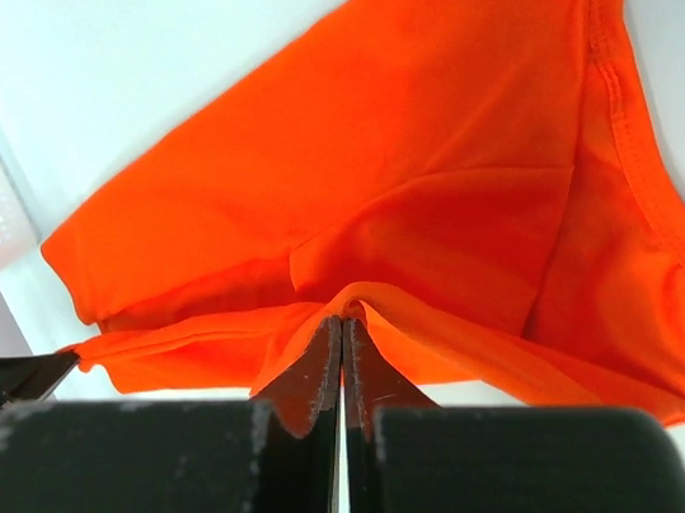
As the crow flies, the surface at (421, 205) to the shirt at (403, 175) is 1.9 cm.
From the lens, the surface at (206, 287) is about 41.3 cm away.
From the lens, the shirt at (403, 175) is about 28.4 cm away.
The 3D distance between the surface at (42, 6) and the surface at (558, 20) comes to 42.6 cm.
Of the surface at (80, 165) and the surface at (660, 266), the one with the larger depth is the surface at (80, 165).
